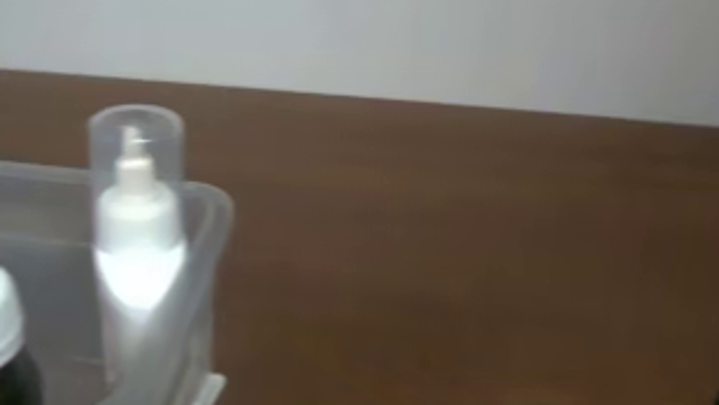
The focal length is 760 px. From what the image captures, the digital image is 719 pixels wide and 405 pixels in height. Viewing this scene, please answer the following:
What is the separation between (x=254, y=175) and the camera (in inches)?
20.18

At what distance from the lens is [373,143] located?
0.565 meters

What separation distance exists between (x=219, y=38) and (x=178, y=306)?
0.419m

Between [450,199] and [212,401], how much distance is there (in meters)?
0.230

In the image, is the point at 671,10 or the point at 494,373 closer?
the point at 494,373

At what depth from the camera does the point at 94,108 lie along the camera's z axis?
0.593 m

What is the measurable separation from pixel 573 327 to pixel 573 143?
221mm

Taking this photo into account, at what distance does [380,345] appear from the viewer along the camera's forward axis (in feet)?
1.227

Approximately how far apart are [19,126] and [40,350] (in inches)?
10.78

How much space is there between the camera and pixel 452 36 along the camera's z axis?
599mm

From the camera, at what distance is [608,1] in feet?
1.884

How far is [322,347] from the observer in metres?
0.369

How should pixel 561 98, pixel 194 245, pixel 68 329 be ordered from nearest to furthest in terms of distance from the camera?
pixel 194 245 → pixel 68 329 → pixel 561 98

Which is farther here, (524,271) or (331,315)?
(524,271)

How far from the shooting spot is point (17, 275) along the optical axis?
0.321 meters

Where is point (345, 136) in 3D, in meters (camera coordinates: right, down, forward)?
(-0.012, -0.051, 0.575)

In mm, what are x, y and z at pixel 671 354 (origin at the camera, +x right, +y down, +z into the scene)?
(149, 73, 383)

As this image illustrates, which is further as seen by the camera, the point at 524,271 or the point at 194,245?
the point at 524,271

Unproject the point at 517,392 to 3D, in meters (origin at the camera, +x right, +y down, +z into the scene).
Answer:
(0.071, 0.086, 0.355)

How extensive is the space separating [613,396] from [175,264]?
0.214m

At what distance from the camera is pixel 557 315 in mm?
404

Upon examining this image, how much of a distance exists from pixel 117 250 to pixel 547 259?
274 mm

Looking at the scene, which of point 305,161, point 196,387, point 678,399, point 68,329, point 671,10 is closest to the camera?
point 196,387
